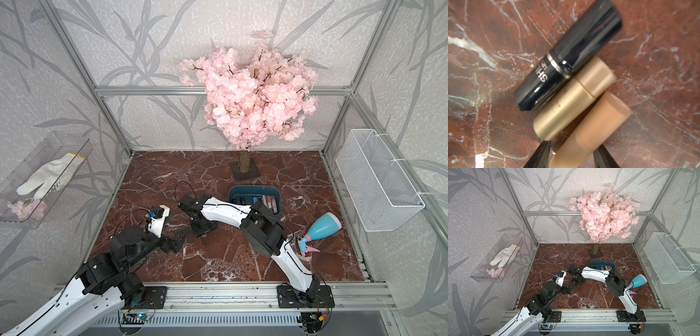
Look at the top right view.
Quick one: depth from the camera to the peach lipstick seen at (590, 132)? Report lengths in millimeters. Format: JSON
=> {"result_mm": 70}
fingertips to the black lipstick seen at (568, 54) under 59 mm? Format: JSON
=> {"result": false}
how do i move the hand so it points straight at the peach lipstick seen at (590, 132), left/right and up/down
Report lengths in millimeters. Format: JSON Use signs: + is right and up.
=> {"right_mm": 13, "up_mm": 30}
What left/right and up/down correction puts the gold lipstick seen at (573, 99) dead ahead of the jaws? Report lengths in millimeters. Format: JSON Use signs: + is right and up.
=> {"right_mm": 1, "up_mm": 54}
